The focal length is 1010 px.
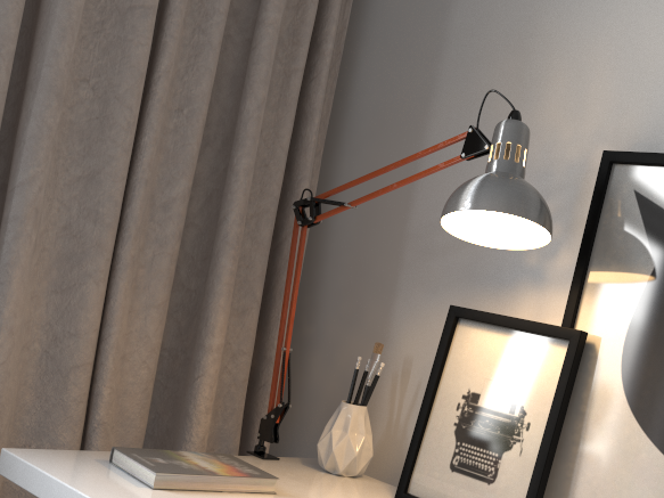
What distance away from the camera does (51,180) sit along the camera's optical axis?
1671mm

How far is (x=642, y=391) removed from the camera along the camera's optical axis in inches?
55.8

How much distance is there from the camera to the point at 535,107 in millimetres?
1732

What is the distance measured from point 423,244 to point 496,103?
0.95ft

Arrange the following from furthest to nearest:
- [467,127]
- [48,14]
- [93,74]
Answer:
1. [467,127]
2. [93,74]
3. [48,14]

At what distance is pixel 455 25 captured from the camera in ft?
6.25

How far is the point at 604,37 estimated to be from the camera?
5.43ft

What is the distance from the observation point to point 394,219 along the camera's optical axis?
1932 mm

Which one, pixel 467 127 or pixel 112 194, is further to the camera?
pixel 467 127

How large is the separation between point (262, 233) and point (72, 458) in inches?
24.3

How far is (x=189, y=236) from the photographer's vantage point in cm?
192

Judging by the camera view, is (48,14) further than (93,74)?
No

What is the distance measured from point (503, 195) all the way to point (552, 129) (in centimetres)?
34

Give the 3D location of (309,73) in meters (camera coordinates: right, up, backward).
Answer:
(-0.04, 0.35, -2.01)

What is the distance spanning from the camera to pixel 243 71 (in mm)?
1937

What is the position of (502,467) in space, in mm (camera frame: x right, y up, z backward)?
(259, -331, -1513)

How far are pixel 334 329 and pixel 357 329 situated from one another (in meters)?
0.06

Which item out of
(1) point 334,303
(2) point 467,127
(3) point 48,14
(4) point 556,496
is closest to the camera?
(4) point 556,496

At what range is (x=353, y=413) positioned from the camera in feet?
5.80

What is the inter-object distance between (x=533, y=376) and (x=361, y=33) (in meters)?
0.89

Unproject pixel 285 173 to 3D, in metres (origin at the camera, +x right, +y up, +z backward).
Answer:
(-0.09, 0.15, -2.02)

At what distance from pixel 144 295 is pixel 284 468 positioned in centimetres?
39

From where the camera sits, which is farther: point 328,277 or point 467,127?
point 328,277
